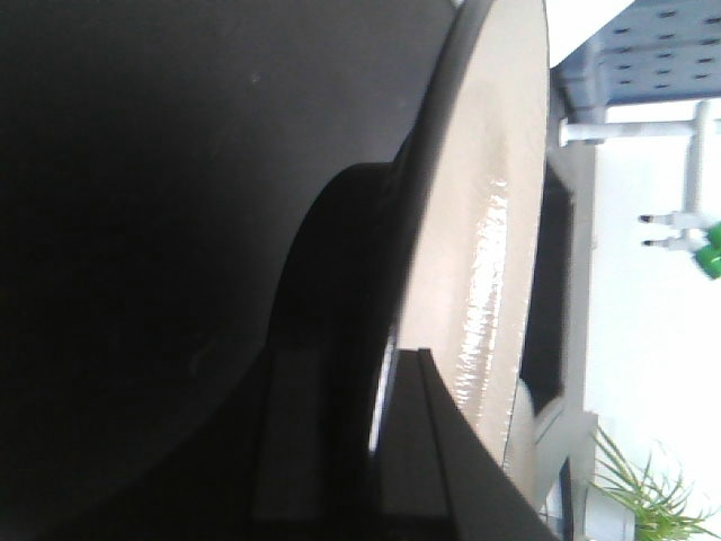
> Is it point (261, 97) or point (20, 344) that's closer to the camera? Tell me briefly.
Between point (261, 97) and point (20, 344), the one more in the foreground is point (20, 344).
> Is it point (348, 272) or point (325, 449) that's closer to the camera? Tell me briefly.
Between point (348, 272) and point (325, 449), the one more in the foreground is point (325, 449).
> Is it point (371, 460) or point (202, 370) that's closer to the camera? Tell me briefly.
Between point (371, 460) and point (202, 370), the one more in the foreground is point (371, 460).
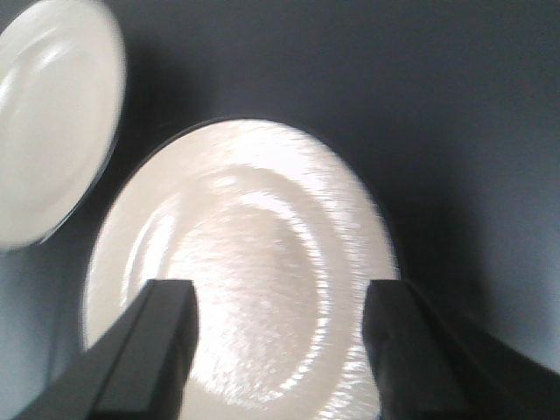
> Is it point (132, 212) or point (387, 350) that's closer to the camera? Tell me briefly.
Between point (132, 212) and point (387, 350), the one more in the foreground is point (387, 350).
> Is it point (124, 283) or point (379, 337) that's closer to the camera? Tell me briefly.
Between point (124, 283) and point (379, 337), the one more in the foreground is point (379, 337).
